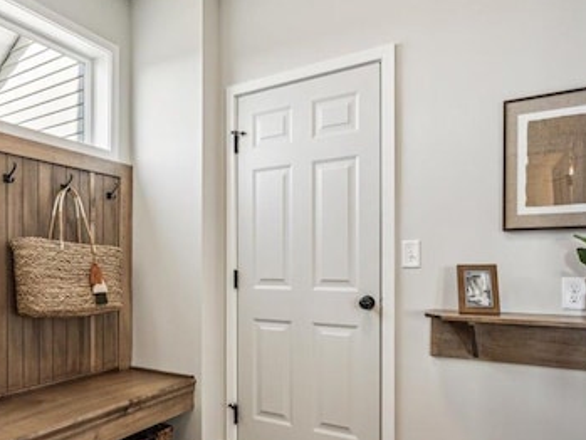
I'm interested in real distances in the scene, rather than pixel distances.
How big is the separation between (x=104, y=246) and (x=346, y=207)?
4.34 feet

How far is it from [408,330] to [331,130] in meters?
1.03

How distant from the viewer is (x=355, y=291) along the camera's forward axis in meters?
2.26

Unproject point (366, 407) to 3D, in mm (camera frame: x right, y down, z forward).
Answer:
(347, 901, 2177)

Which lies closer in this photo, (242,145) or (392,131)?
(392,131)

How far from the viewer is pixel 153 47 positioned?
2.78m

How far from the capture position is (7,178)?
2.09 m

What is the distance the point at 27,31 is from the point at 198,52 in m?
0.88

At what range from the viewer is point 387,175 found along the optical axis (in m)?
2.20

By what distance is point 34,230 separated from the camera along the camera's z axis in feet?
7.21

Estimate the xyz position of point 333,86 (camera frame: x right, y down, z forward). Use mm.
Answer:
(188, -647, 2380)

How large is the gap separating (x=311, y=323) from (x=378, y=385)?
0.44 meters

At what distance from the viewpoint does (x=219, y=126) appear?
8.81 ft

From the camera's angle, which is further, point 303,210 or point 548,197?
point 303,210

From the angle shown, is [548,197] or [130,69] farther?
[130,69]

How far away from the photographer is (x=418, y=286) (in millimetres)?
2104

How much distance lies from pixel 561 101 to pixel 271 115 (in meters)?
1.32

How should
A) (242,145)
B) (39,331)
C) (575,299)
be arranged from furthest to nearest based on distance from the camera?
(242,145)
(39,331)
(575,299)

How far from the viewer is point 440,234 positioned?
6.82ft

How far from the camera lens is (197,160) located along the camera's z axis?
255 cm

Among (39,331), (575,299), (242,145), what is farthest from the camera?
(242,145)

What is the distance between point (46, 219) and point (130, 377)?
3.14 feet

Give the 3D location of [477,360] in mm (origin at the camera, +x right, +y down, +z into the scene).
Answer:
(764, 594, 1955)
